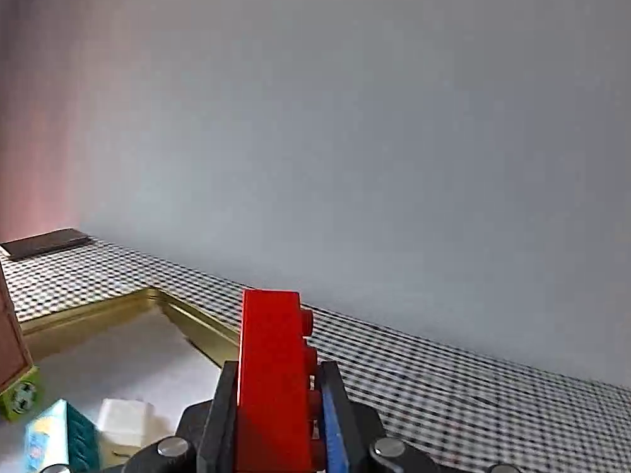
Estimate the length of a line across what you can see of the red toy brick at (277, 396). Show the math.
True span ≈ 2.2 cm
Endpoints: (237, 395), (318, 398)
Span in pixels = √((318 - 237)² + (398 - 395)²) = 81 px
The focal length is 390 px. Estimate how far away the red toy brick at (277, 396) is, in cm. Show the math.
Depth = focal length · true span / span in pixels = 390 · 2.2 / 81 = 10.6 cm
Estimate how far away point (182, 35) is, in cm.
50.8
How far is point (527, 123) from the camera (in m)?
0.367
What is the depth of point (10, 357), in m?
0.141
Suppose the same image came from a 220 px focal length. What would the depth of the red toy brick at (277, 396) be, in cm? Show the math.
Depth = focal length · true span / span in pixels = 220 · 2.2 / 81 = 6.0 cm
